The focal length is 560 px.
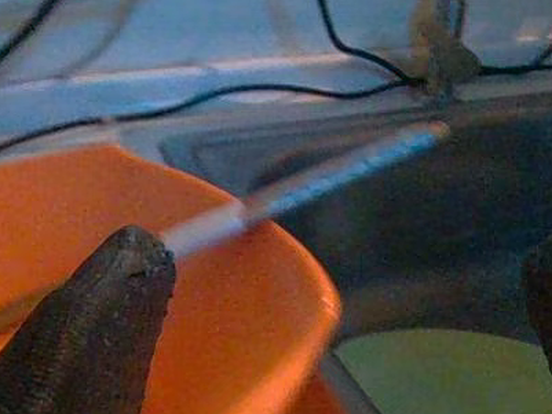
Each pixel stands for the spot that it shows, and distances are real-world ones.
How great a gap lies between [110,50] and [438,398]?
14.51 inches

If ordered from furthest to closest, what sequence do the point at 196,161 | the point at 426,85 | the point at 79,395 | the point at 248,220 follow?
the point at 426,85, the point at 196,161, the point at 248,220, the point at 79,395

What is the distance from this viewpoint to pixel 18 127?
1.410 feet

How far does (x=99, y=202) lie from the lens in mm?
236

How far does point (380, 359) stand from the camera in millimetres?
433

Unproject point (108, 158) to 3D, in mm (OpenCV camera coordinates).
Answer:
(-72, -21, 244)

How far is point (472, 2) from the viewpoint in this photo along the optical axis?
21.25 inches

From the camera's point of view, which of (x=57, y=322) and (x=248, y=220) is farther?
(x=248, y=220)

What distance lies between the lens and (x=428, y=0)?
1.678 feet

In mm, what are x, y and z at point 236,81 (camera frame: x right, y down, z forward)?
(-34, -109, 489)

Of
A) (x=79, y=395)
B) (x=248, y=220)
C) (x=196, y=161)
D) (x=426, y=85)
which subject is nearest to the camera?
(x=79, y=395)

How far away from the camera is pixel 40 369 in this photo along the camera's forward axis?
6.4cm

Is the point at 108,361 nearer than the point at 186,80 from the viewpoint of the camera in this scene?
Yes

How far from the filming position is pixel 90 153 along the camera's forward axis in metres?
0.246

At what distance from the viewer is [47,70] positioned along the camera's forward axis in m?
0.440

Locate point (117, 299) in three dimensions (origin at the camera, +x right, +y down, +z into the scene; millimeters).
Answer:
(-22, 13, 78)

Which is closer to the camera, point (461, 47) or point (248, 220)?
point (248, 220)

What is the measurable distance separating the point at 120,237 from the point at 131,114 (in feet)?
1.268

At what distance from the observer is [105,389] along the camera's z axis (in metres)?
0.071

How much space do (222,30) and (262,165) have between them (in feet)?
0.466

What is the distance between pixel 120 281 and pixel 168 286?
0.016 metres

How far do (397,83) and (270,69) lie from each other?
0.125 meters
